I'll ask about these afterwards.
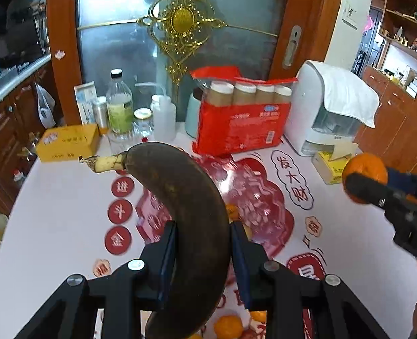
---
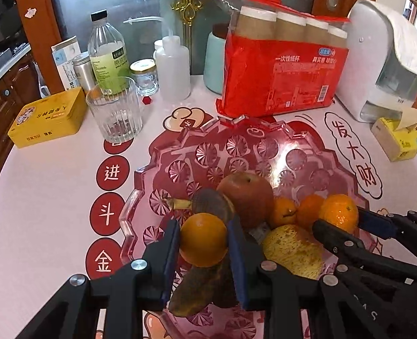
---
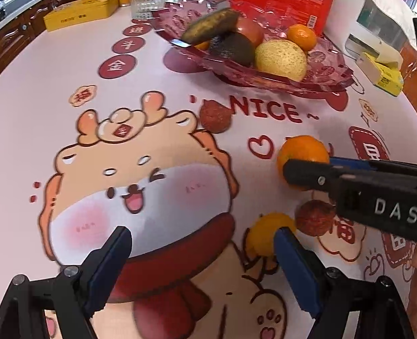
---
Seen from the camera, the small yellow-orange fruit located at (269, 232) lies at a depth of 0.136 m.
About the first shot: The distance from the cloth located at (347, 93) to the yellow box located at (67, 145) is 0.784 m.
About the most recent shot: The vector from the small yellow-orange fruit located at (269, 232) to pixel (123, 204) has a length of 0.113 m.
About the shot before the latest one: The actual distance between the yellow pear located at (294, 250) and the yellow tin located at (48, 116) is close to 0.445 m.
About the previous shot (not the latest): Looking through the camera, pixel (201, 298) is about 0.128 m away.
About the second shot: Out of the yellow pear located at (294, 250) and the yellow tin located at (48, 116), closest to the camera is the yellow pear.
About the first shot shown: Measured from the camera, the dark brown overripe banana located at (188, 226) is 0.110 m away.
